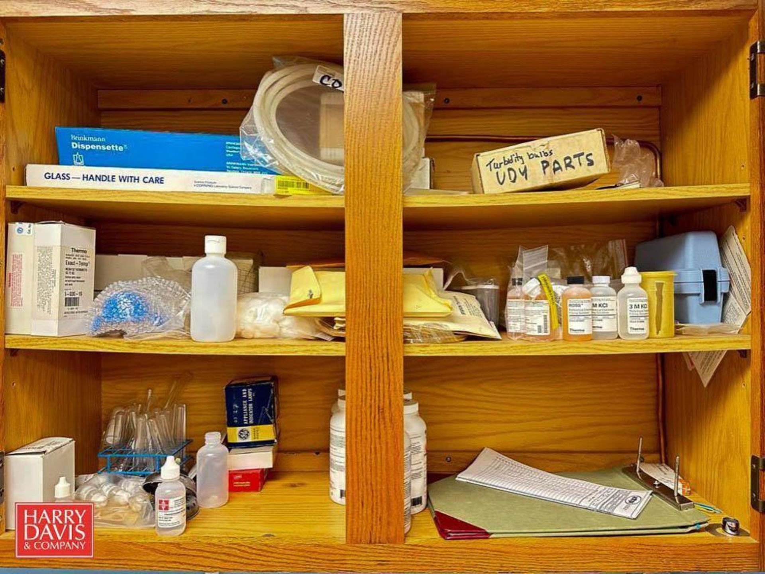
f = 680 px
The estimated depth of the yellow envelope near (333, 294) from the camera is 0.914 m.
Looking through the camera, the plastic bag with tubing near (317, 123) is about 0.959 m away.
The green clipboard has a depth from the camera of 0.922 m.
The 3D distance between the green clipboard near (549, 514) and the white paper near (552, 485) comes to 0.091 m.
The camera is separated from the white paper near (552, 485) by 1.009 m.
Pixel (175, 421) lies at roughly 1.089 m from the camera.
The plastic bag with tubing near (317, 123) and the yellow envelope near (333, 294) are 0.246 m apart.
